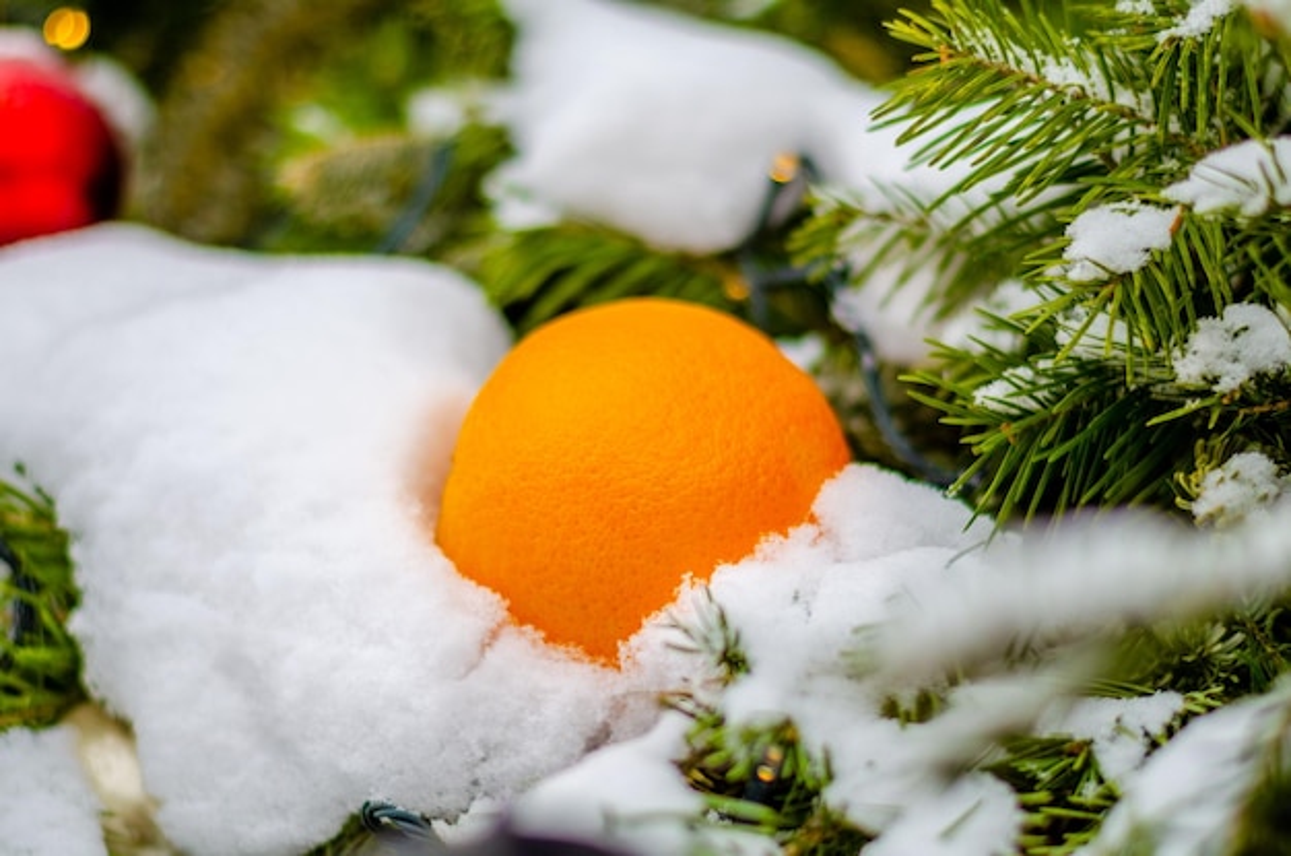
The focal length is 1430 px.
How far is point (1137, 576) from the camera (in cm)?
21.2
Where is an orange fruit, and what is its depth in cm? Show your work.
Pixel: (630, 463)
Opposite edges: (452, 557), (807, 376)
Size in pixels = √((807 − 452)² + (557 − 376)²) = 398 px
Actual size ≈ 7.3 cm
Depth = focal length × actual size / size in pixels = 1430 × 7.3 / 398 = 26.2 cm
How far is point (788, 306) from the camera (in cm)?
36.9
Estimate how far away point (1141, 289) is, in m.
0.237
